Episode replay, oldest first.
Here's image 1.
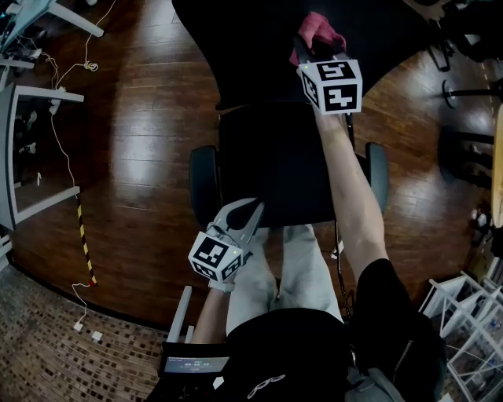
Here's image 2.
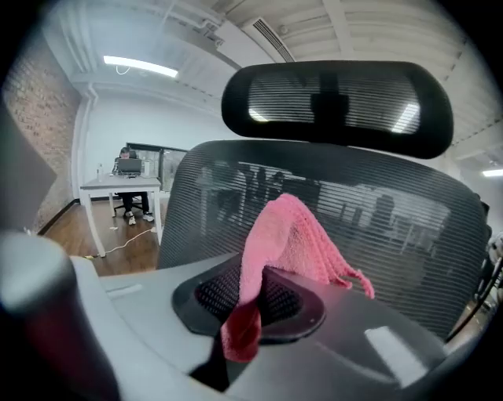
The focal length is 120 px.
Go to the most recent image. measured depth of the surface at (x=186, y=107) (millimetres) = 2454
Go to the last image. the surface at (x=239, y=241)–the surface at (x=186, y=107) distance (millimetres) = 3799
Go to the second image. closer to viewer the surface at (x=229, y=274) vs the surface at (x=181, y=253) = surface at (x=229, y=274)
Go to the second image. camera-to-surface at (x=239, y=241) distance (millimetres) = 136
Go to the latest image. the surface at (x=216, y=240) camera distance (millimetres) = 148
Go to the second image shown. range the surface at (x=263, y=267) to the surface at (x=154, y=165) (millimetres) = 3570
